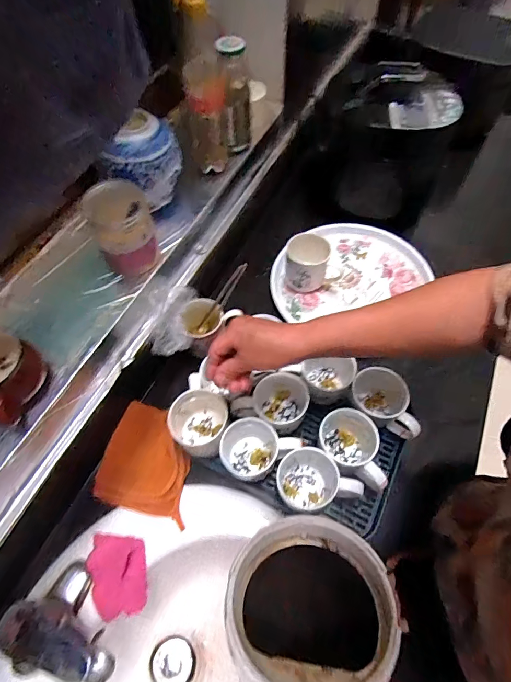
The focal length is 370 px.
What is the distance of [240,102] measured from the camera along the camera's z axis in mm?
643

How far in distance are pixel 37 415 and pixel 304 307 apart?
1.563ft

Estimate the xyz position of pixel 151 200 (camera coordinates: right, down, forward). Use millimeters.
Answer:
(-164, -222, 589)

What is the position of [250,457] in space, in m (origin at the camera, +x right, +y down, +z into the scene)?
(-0.008, 0.177, 0.568)

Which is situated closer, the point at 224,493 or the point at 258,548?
the point at 258,548

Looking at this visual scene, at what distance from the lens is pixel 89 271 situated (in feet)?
1.869

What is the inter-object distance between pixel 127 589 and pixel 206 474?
0.578 feet

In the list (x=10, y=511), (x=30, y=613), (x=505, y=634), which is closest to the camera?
(x=505, y=634)

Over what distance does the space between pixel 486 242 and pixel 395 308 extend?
0.873 m

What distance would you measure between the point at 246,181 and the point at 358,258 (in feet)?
0.942

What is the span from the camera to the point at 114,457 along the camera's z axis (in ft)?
1.872

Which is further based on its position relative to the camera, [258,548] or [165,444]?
[165,444]

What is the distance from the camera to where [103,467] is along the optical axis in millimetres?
567

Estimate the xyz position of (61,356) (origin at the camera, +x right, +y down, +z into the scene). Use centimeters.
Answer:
(-26.0, 2.1, 50.2)

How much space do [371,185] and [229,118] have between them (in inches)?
18.70

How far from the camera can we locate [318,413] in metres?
0.599

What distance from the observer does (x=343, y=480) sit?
0.492 meters

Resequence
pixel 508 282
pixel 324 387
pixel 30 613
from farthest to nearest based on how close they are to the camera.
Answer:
pixel 324 387 → pixel 30 613 → pixel 508 282

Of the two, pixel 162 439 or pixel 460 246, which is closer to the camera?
pixel 162 439

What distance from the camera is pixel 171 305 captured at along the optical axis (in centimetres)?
60.2

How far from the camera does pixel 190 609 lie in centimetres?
57.3

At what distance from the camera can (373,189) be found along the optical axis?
0.972m

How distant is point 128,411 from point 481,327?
49.9 centimetres
